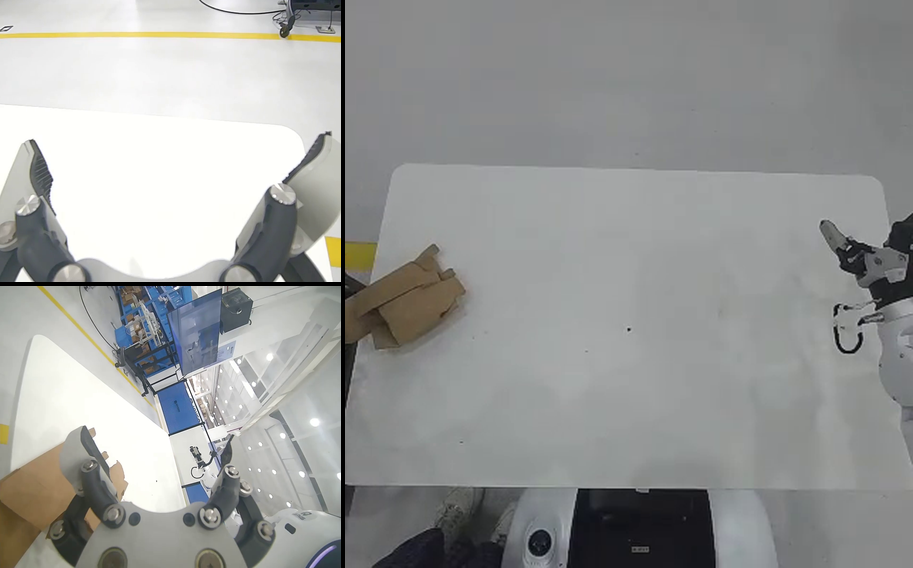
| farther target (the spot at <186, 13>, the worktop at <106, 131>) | spot at <186, 13> |
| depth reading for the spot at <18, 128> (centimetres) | 39.0 |
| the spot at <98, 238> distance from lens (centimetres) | 27.5 |
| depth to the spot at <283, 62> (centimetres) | 145.0 |
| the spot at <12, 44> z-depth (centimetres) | 181.8 |
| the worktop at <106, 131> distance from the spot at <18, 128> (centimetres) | 16.4 |
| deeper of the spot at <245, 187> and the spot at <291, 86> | spot at <291, 86> |
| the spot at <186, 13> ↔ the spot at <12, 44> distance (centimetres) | 152.3 |
